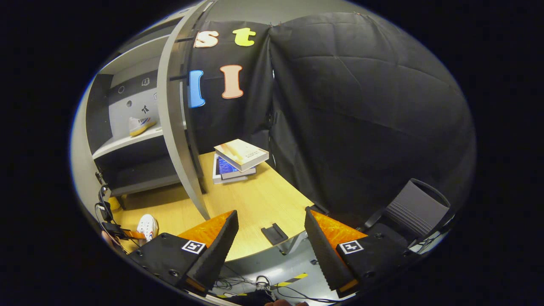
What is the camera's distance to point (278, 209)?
471 mm

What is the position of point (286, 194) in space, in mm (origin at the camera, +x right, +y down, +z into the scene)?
(58, 181, 541)

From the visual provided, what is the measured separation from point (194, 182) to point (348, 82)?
75.1 centimetres

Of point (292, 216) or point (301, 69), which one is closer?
point (292, 216)

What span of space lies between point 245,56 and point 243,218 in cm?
114.0

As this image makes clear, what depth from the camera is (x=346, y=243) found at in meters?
0.063

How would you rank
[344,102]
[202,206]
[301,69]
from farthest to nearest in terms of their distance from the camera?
[301,69] → [344,102] → [202,206]

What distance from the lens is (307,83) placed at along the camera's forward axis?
0.669 m

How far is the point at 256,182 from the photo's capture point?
603 mm

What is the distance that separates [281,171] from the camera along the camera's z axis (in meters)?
1.078

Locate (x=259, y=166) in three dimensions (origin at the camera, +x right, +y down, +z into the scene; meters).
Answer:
(-0.065, 0.064, 0.707)

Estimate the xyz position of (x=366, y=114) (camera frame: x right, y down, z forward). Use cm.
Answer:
(43.7, -21.8, 48.4)

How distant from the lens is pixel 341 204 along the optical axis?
0.754 metres

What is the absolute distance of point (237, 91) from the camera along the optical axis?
828 millimetres

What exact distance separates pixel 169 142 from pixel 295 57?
895 mm

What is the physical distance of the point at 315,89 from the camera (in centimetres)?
64.3

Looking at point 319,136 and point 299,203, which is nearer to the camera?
point 299,203

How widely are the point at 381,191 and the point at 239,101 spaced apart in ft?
3.635

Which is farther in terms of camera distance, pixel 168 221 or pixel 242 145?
pixel 242 145

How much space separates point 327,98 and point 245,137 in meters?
0.674

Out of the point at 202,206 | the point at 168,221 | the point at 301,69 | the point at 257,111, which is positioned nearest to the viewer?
the point at 202,206

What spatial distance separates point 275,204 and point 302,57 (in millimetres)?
917

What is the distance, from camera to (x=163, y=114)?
0.130m
